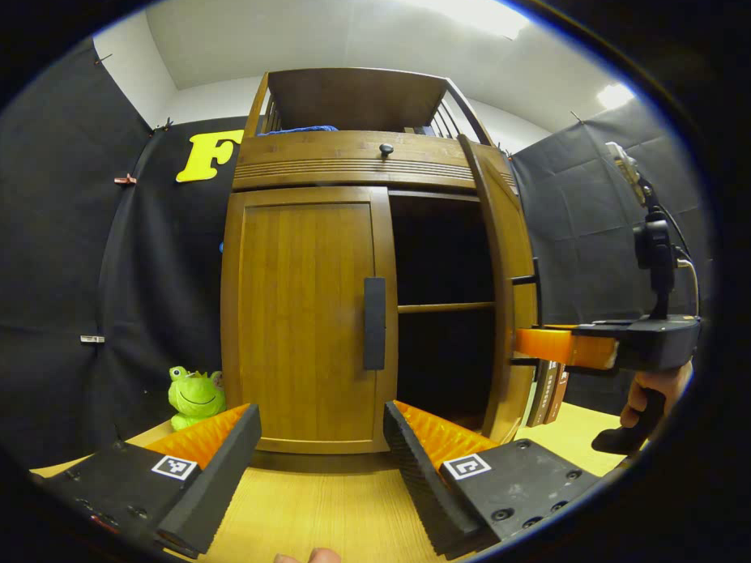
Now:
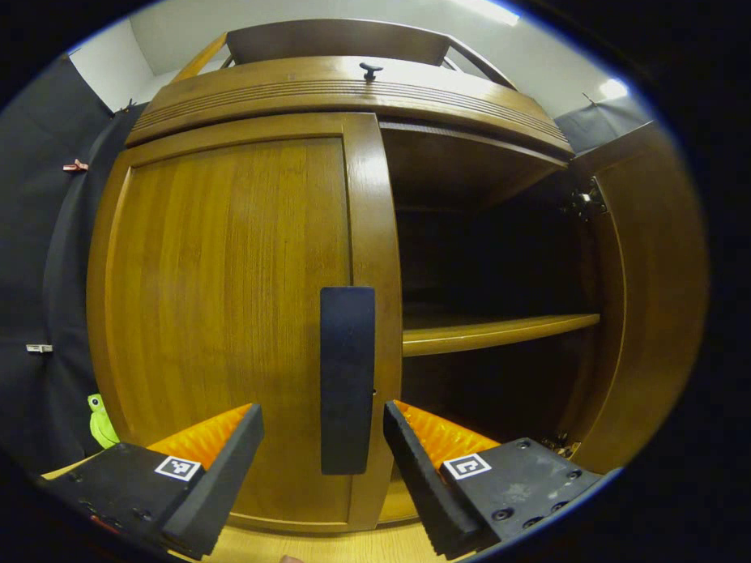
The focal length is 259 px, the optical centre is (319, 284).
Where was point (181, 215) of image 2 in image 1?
[287, 241]
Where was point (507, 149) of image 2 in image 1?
[465, 200]
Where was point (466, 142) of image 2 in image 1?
[438, 199]
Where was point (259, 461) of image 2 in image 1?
[324, 378]
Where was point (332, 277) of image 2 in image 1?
[366, 274]
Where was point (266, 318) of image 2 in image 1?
[335, 293]
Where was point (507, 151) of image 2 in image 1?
[465, 201]
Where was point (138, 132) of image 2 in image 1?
[242, 180]
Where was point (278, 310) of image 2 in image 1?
[341, 289]
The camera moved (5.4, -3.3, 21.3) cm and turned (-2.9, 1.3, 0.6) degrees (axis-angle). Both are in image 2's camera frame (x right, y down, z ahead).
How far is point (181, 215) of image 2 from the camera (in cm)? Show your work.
In image 1: (287, 241)
Lens distortion: too large to triangulate
Estimated depth: about 18.9 cm
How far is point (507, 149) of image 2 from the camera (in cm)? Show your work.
In image 1: (465, 200)
Lens distortion: too large to triangulate
Estimated depth: about 19.1 cm
